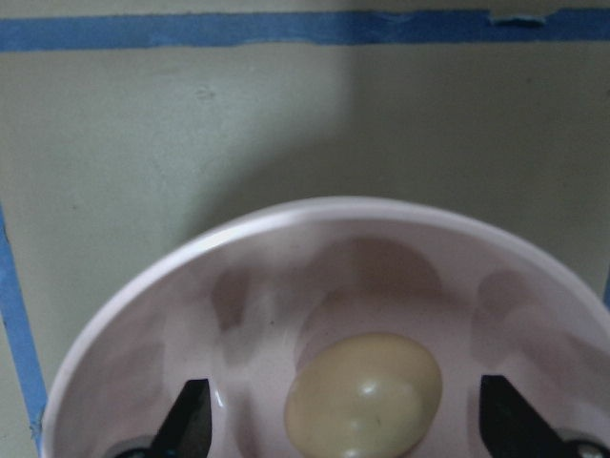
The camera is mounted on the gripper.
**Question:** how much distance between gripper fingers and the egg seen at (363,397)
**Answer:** 0.015m

